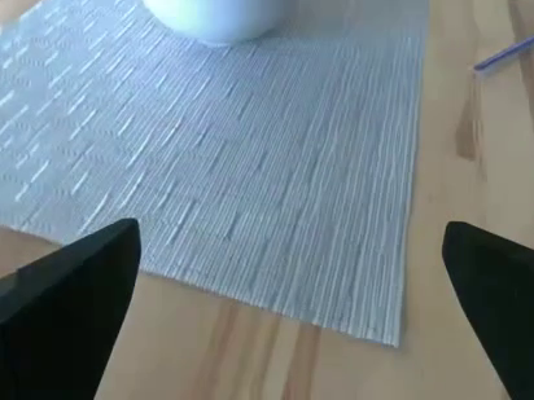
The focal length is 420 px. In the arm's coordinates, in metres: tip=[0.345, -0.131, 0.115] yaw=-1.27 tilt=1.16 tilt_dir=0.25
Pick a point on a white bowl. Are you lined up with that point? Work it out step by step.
White bowl: at (223, 11)
Spot straight below the gripper: (257, 396)
Gap right in the image ≈ -0.034 m
Gap up in the image ≈ 0.245 m
Image right, in the arm's axes = (cos(yaw), sin(yaw)) = (cos(-1.27), sin(-1.27)) = (0.296, -0.955)
Image up, in the arm's axes = (-sin(yaw), cos(yaw)) = (0.955, 0.296)
Move = gap right · image right + gap up · image up = -0.034 · (0.296, -0.955) + 0.245 · (0.955, 0.296) = (0.224, 0.105) m
New position = tip + move = (0.345, -0.131) + (0.224, 0.105) = (0.569, -0.026) m
Length of the move = √(0.224² + 0.105²) = 0.247 m
Lined up (within 0.02 m)? 0.247 ≥ 0.02, so no
